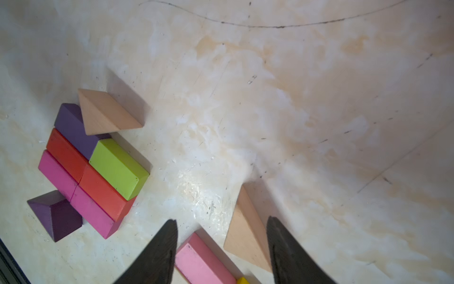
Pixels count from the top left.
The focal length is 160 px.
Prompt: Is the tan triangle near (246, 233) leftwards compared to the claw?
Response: no

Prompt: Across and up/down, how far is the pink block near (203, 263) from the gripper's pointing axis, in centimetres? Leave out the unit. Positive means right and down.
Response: -1.7, 7.7

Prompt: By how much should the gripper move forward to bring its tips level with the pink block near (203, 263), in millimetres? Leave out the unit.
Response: 21

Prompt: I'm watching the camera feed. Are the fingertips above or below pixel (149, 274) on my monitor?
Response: above

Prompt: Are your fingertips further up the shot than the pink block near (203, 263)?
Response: yes

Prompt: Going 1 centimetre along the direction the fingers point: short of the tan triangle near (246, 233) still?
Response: yes

